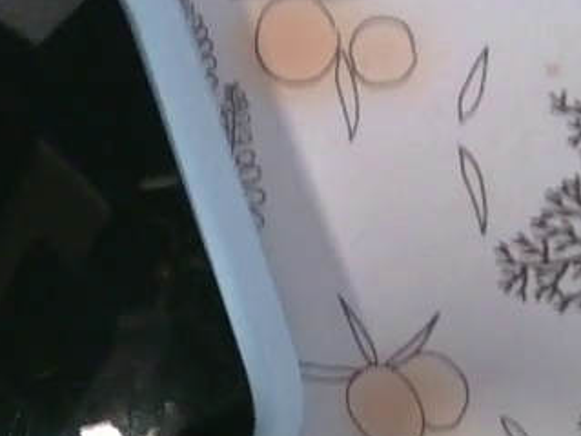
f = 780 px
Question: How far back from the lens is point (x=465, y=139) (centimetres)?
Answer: 10 cm

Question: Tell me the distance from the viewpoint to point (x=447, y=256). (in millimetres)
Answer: 97 mm

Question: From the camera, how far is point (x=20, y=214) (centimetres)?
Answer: 10 cm

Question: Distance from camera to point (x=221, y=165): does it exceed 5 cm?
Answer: yes

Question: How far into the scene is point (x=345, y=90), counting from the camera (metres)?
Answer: 0.10 m

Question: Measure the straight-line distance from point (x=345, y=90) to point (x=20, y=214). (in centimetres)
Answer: 5 cm

